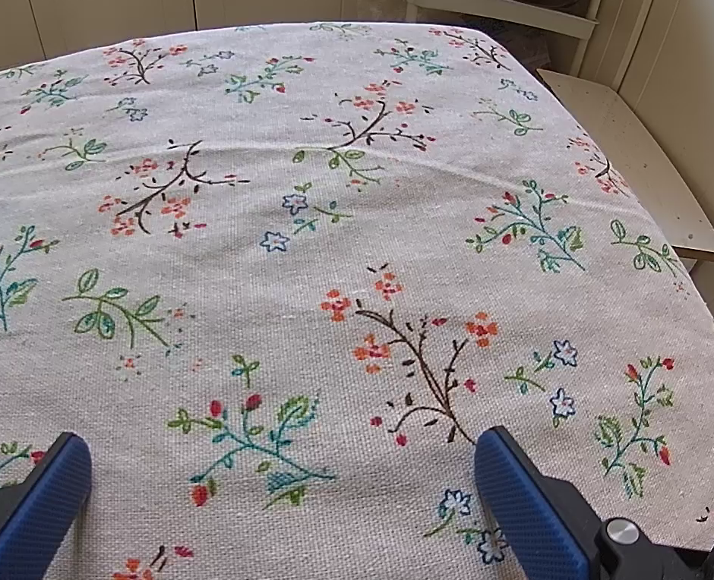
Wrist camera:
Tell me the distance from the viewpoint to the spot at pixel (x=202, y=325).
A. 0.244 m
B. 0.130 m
B
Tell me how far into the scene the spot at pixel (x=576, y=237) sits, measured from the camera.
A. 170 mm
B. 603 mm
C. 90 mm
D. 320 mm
A
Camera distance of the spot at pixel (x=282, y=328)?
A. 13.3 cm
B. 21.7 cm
A
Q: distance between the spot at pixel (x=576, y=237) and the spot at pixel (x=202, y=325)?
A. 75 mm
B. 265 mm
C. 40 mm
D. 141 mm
D
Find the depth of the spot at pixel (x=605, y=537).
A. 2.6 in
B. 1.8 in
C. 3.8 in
A
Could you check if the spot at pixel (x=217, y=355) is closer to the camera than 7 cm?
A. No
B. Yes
A
